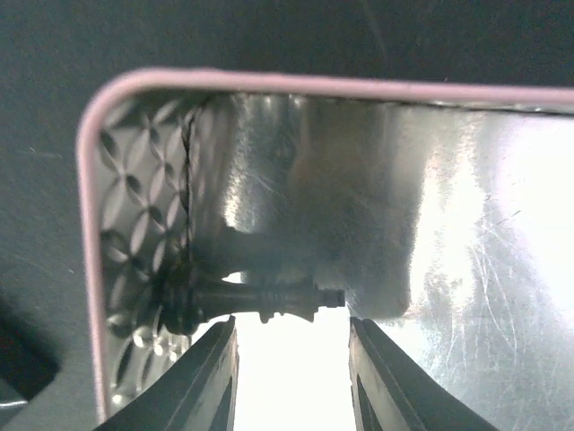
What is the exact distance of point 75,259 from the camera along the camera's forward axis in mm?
116

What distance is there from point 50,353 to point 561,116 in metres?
0.177

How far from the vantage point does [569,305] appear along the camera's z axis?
10.0 cm

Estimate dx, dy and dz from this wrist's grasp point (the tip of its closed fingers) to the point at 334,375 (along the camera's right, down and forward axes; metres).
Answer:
(0.014, 0.020, 0.021)

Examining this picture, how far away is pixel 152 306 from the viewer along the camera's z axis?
0.085 meters

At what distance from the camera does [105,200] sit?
67mm

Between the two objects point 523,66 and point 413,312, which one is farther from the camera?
point 413,312

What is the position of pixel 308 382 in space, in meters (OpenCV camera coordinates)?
(0.009, 0.056, 0.118)

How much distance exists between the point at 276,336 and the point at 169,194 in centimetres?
5.7

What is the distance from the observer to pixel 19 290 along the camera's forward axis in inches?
4.79

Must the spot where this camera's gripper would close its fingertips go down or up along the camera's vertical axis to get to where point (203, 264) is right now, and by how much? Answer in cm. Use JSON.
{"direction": "up", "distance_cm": 1.8}

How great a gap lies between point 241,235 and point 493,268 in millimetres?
73

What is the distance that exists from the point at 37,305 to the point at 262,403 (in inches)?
3.41

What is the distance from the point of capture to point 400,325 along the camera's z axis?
108 millimetres

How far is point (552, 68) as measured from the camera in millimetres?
85

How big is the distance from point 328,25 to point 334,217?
0.050m

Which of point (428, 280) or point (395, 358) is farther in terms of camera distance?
point (428, 280)

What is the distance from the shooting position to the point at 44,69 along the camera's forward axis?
0.326 feet

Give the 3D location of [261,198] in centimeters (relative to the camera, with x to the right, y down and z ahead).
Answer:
(-0.6, -0.5, 10.1)

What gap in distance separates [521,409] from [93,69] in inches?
6.55

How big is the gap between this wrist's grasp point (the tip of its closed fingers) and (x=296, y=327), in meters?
0.017

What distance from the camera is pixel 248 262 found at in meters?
0.108

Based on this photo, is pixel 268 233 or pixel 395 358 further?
pixel 268 233

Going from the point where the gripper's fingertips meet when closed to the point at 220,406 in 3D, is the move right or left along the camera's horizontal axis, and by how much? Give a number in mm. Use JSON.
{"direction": "left", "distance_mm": 17}

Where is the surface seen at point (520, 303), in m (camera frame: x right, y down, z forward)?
(0.069, 0.025, 0.101)
